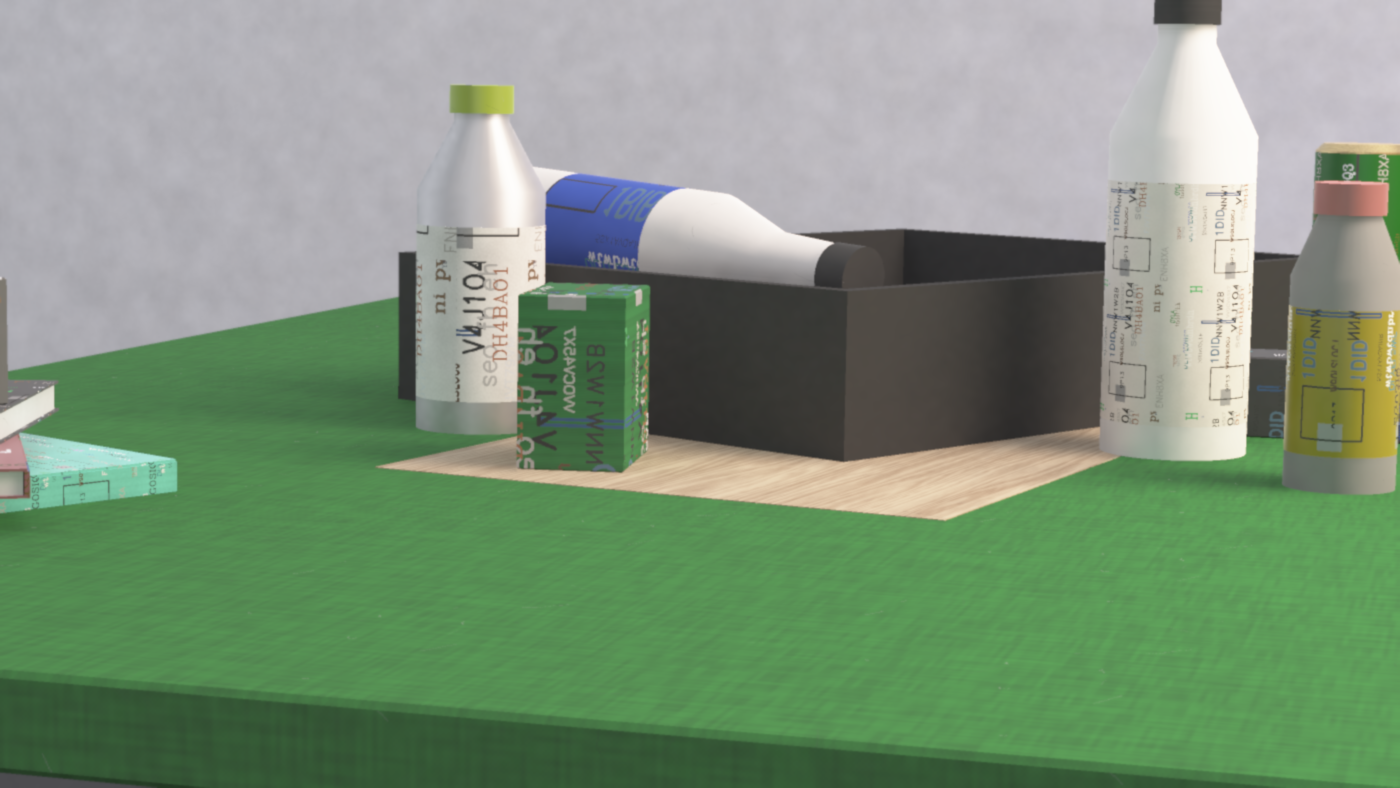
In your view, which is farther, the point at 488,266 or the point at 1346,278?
the point at 488,266

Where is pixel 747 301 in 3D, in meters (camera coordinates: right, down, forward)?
(0.021, -0.041, 1.253)

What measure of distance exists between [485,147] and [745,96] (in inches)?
102.48

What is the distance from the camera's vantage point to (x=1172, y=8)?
1.241 meters

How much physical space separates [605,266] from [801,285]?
148 millimetres

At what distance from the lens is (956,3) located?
12.291 ft

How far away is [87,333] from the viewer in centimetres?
431.2

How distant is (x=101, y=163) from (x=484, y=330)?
3.108 metres

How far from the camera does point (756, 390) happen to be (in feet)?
4.112

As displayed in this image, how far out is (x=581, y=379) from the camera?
3.854 ft

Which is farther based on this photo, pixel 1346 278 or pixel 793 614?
pixel 1346 278

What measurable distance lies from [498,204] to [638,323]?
11.9 cm

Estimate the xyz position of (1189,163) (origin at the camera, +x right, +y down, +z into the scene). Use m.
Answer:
(0.215, -0.101, 1.228)

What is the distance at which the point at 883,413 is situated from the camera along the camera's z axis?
4.058 feet

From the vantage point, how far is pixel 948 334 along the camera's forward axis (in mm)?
1265

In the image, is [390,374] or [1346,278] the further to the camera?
[390,374]

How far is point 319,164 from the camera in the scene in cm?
413.1
